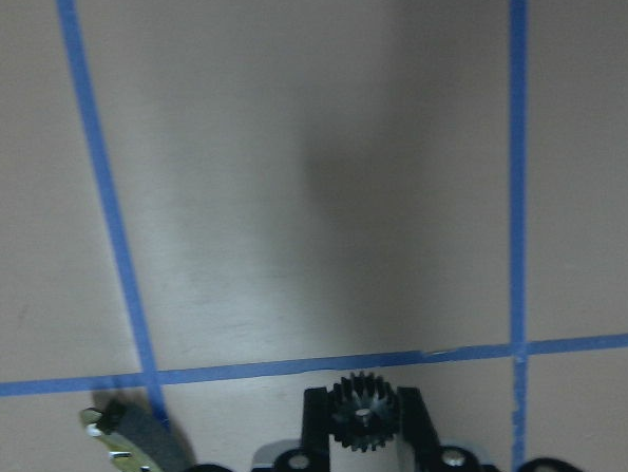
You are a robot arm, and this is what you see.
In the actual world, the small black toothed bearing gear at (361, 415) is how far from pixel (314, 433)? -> 26mm
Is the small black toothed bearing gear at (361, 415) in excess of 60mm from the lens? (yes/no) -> yes
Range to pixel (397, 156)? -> 276mm
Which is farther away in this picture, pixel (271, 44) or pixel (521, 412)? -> pixel (521, 412)
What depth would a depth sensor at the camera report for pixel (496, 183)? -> 281mm
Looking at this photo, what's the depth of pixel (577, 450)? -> 335mm
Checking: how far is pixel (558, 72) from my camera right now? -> 264mm
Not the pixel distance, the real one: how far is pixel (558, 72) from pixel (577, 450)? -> 255mm
